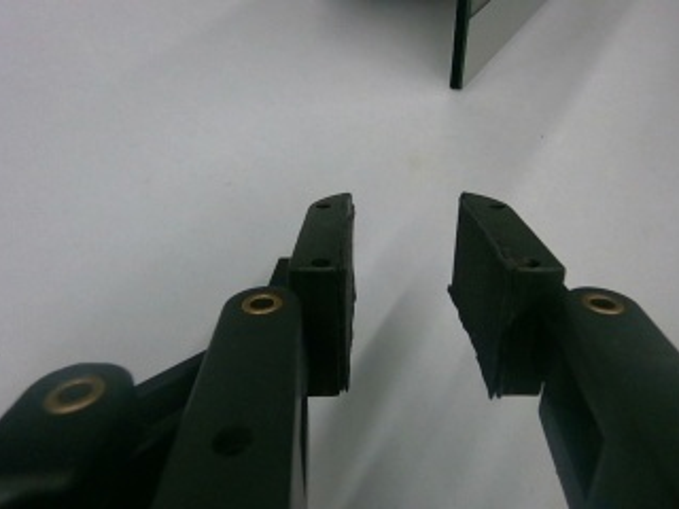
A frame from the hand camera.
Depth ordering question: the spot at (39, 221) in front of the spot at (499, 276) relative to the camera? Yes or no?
no
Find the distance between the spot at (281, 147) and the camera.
~16.3 cm
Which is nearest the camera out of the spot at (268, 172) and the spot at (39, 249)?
the spot at (39, 249)
